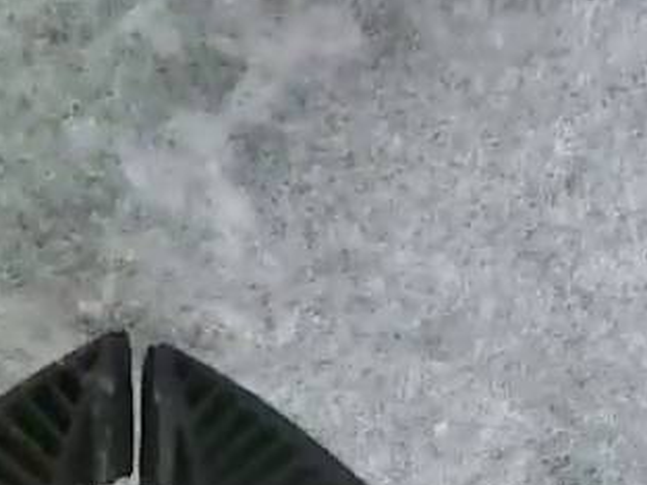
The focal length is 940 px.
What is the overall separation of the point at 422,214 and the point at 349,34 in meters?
0.045

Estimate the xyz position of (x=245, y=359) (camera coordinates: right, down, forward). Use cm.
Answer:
(-1.8, 2.7, 21.5)

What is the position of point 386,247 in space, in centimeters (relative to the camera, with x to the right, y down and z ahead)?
(1.4, 0.1, 22.2)

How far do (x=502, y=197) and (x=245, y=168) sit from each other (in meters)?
0.063

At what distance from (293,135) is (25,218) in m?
0.061

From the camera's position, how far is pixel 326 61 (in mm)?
206

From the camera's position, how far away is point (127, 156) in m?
0.195

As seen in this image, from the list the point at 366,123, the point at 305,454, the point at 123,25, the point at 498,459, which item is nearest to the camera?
the point at 305,454

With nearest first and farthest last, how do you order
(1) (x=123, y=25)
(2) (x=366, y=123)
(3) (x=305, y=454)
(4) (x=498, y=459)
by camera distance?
(3) (x=305, y=454)
(1) (x=123, y=25)
(2) (x=366, y=123)
(4) (x=498, y=459)

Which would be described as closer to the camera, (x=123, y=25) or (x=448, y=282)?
(x=123, y=25)

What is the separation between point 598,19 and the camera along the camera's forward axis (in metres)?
0.227

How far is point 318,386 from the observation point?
22.3 cm

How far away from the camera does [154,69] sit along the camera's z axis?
0.633 feet

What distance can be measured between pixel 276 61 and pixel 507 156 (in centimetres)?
6.1

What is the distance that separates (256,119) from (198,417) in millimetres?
101

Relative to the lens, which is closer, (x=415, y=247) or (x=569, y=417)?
(x=415, y=247)

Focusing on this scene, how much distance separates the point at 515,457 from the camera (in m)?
0.248

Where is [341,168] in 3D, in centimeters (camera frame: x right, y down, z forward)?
(0.4, -1.6, 21.3)

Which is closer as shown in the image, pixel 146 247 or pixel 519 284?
pixel 146 247

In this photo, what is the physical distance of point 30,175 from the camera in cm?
18.9

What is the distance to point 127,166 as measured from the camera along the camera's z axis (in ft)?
0.642

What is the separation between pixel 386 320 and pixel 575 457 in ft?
0.218

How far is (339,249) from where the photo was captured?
8.56 inches
